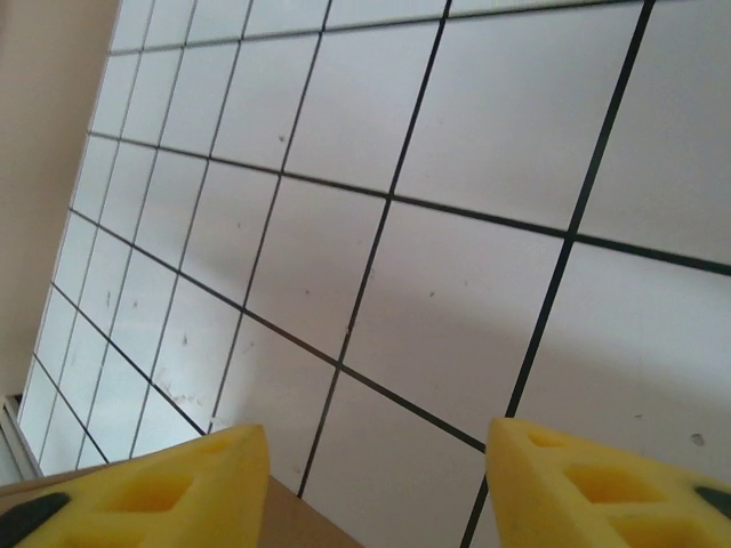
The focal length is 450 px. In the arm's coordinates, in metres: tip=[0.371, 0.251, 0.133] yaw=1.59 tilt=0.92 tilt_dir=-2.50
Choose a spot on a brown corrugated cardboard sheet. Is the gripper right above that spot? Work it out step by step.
Brown corrugated cardboard sheet: at (292, 524)
Where the gripper would land: (552, 412)
Gap right in the picture ≈ -0.148 m
Gap up in the picture ≈ -0.063 m
Picture right, in the arm's axes = (cos(yaw), sin(yaw)) = (cos(1.59), sin(1.59)) = (-0.019, 1.000)
Picture up, in the arm's axes = (-sin(yaw), cos(yaw)) = (-1.000, -0.019)
Move = gap right × picture right + gap up × picture up = -0.148 × (-0.019, 1.000) + (-0.063) × (-1.000, -0.019) = (0.066, -0.147) m
Target = tip + move = (0.371, 0.251) + (0.066, -0.147) = (0.437, 0.104) m
Distance to move = √(0.066² + (-0.147)²) = 0.161 m
Lined up (within 0.02 m)? 0.161 ≥ 0.02, so no
